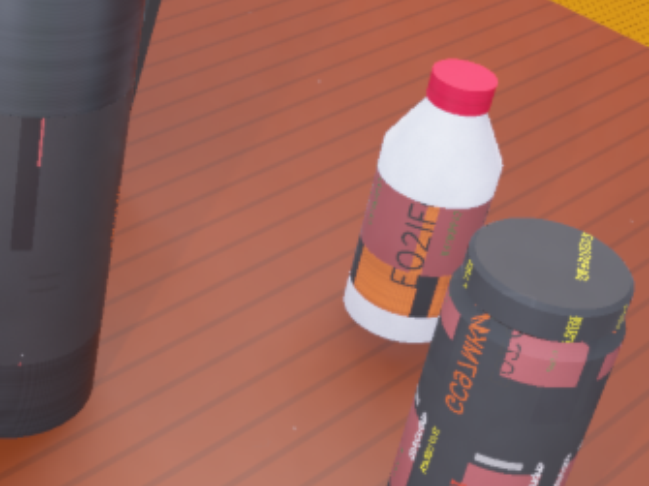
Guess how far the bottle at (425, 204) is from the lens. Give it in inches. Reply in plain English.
The bottle at (425, 204) is at a depth of 27.2 inches.

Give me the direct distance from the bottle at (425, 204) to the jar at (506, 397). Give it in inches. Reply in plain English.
The straight-line distance between the bottle at (425, 204) and the jar at (506, 397) is 6.5 inches.

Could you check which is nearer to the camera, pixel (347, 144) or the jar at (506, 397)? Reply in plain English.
Of pixel (347, 144) and the jar at (506, 397), nearest the camera position is the jar at (506, 397).

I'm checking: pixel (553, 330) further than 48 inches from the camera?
no

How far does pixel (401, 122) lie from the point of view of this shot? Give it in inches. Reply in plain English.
From the viewpoint of this photo, pixel (401, 122) is 27.5 inches away.

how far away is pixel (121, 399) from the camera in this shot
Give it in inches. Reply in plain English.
As far as I can tell, pixel (121, 399) is 25.7 inches from the camera.

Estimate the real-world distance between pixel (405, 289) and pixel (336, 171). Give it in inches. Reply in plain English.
A straight line from pixel (405, 289) to pixel (336, 171) would be 6.3 inches long.

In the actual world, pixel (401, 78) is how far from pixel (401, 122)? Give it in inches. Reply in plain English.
The straight-line distance between pixel (401, 78) and pixel (401, 122) is 10.9 inches.

